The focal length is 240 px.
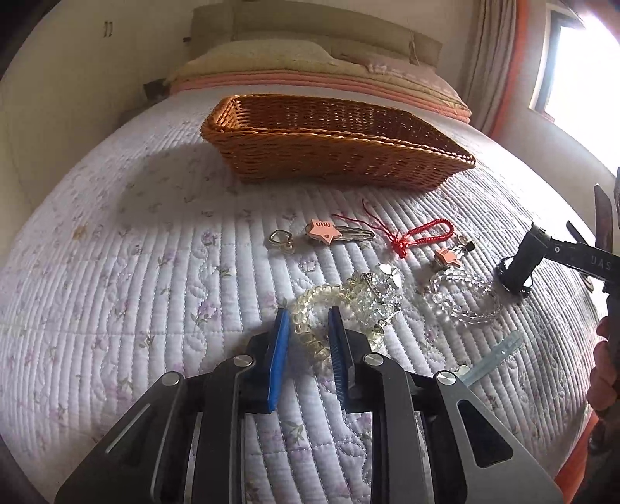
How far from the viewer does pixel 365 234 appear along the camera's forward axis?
181 mm

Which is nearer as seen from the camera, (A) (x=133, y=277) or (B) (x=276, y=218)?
(A) (x=133, y=277)

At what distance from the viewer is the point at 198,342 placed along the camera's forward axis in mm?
110

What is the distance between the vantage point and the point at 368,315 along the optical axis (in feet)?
0.41

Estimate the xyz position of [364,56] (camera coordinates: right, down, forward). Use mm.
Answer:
(297, -1098, 941)

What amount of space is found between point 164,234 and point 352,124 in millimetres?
293

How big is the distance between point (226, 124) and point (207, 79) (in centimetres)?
95.2

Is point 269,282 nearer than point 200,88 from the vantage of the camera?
Yes

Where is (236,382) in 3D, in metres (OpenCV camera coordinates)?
(-0.023, 0.040, 0.066)

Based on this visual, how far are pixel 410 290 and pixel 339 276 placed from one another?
2.00 inches

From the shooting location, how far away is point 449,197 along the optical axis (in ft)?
0.85

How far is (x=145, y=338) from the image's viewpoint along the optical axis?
104 mm

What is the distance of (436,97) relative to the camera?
1022 millimetres

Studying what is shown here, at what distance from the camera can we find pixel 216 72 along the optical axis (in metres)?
0.78

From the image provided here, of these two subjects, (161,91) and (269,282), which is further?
(161,91)

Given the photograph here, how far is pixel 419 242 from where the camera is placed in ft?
0.59

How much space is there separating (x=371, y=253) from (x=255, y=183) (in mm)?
127

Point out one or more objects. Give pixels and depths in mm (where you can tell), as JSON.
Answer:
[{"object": "pale yellow bead bracelet", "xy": [310, 295]}, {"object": "heart clasp", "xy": [280, 239], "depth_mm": 171}, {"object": "brown wicker basket", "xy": [337, 155], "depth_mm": 189}, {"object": "red knotted cord", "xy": [422, 233]}, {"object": "clear bead bracelet", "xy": [461, 310]}]
